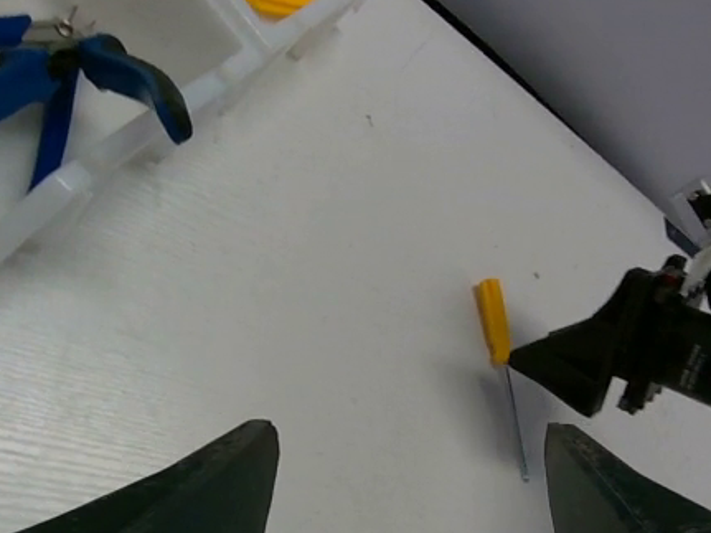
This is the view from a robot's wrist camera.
[request] Printing this photo line by line beginning at the top, would the screwdriver located at (489, 291) start printing later than the blue pliers located at (42, 60)?
[reply] Yes.
[request] If this photo were placed immediately to the left of another photo, would the screwdriver located at (489, 291) be closer to the join than to this photo's outer edge?
[reply] Yes.
[request] If the screwdriver located at (489, 291) drifted to the left in the image and the blue pliers located at (42, 60) didn't move, would the two get closer horizontally?
[reply] Yes.
[request] Which of the screwdriver located at (489, 291) or the blue pliers located at (42, 60) would a ball rolled straight from the camera at constant speed take longer to hit, if aimed at each in turn?
[reply] The screwdriver.
